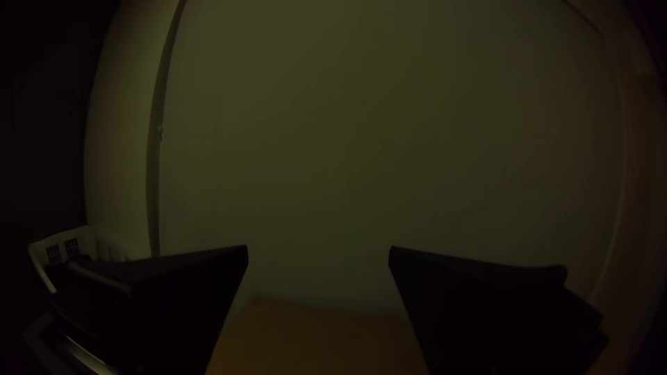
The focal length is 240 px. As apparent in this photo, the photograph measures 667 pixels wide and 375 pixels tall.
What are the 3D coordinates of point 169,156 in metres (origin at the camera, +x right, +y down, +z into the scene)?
(-0.413, -0.094, 0.569)

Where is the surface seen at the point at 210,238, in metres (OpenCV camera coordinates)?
(-0.285, 0.127, 0.580)

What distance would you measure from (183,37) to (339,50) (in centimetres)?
47.3

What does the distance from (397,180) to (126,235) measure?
2.972 feet

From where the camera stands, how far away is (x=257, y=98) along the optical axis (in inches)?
20.47

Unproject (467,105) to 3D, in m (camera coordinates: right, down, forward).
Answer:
(0.353, -0.202, 0.463)

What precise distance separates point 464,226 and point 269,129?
0.515 meters

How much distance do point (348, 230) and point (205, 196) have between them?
1.196 feet

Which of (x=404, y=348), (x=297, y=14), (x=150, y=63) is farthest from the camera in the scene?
(x=150, y=63)

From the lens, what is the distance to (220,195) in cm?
56.0

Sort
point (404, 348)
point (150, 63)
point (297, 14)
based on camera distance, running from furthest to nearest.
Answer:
point (150, 63)
point (297, 14)
point (404, 348)

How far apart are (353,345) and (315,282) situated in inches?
7.25

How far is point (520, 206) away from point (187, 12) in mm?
1127

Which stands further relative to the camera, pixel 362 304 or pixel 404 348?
pixel 362 304

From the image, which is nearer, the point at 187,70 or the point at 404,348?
the point at 404,348

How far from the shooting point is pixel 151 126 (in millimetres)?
569

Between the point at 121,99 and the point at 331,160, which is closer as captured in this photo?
the point at 331,160

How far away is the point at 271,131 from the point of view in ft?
1.725

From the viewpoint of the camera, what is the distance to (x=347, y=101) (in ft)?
1.634

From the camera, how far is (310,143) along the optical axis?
20.44 inches

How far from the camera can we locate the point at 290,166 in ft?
1.740

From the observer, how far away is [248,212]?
556 mm

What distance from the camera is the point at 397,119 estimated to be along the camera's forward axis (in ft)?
1.607
